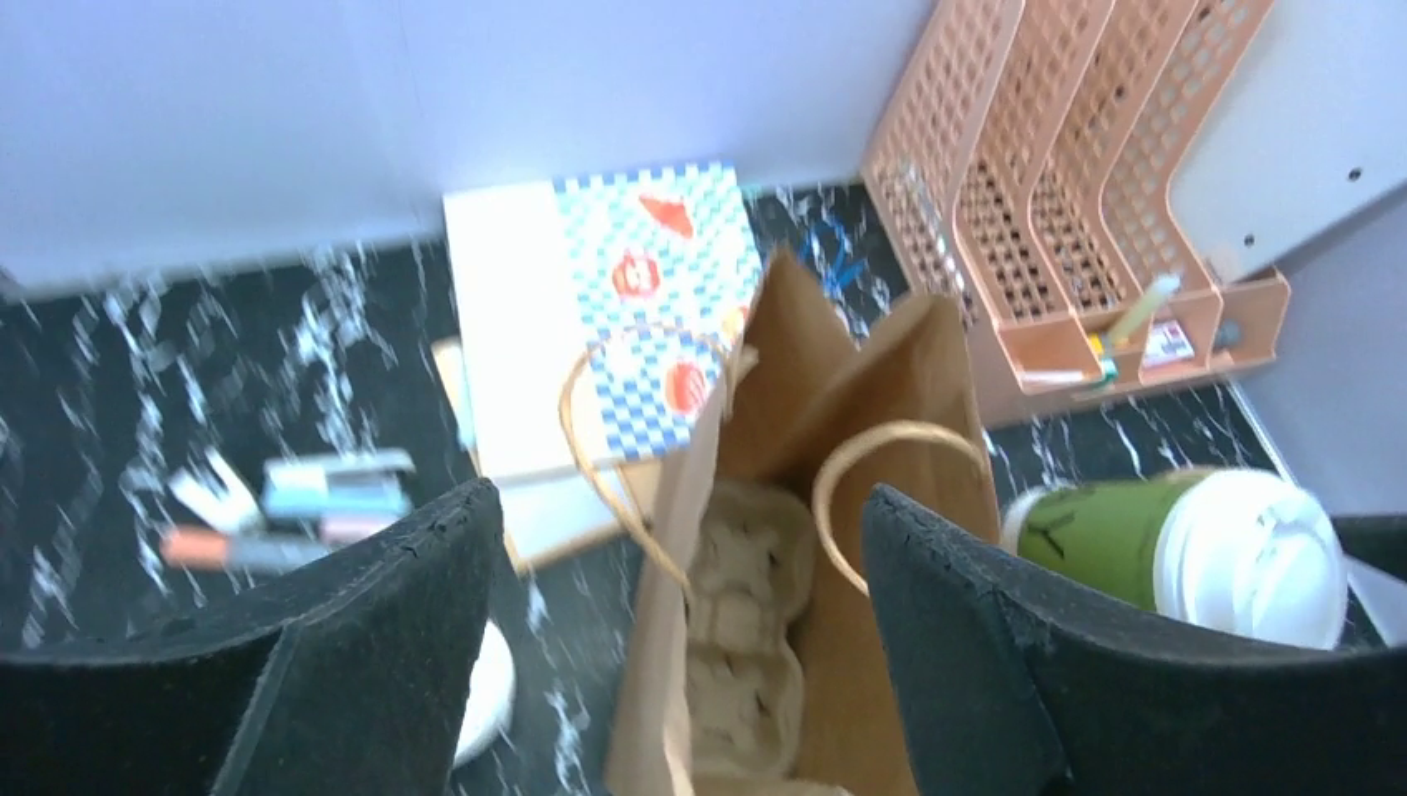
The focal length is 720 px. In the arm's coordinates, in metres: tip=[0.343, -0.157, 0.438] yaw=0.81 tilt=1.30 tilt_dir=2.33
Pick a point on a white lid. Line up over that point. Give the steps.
White lid: pixel (1253, 571)
Going straight down, the gripper lands at: (589, 656)
Gap right in the picture ≈ 0.240 m
Gap up in the picture ≈ 0.008 m
Picture right, in the arm's axes = (cos(yaw), sin(yaw)) = (cos(0.81), sin(0.81)) = (0.689, 0.724)
Picture up, in the arm's axes = (-sin(yaw), cos(yaw)) = (-0.724, 0.689)
Move = gap right × picture right + gap up × picture up = 0.240 × (0.689, 0.724) + 0.008 × (-0.724, 0.689) = (0.160, 0.179) m
New position = tip + move = (0.343, -0.157) + (0.160, 0.179) = (0.503, 0.022) m
Distance to move = √(0.160² + 0.179²) = 0.240 m
Lined up already (within 0.02 m)? 0.240 ≥ 0.02, so no
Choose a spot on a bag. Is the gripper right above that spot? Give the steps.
Bag: pixel (828, 415)
Going straight down, the gripper lands at: (589, 656)
Gap right in the picture ≈ 0.128 m
Gap up in the picture ≈ 0.125 m
Picture right, in the arm's axes = (cos(yaw), sin(yaw)) = (cos(0.81), sin(0.81)) = (0.689, 0.724)
Picture up, in the arm's axes = (-sin(yaw), cos(yaw)) = (-0.724, 0.689)
Move = gap right × picture right + gap up × picture up = 0.128 × (0.689, 0.724) + 0.125 × (-0.724, 0.689) = (-0.002, 0.179) m
New position = tip + move = (0.343, -0.157) + (-0.002, 0.179) = (0.341, 0.022) m
Distance to move = √((-0.002)² + 0.179²) = 0.179 m
Lined up (within 0.02 m)? 0.179 ≥ 0.02, so no
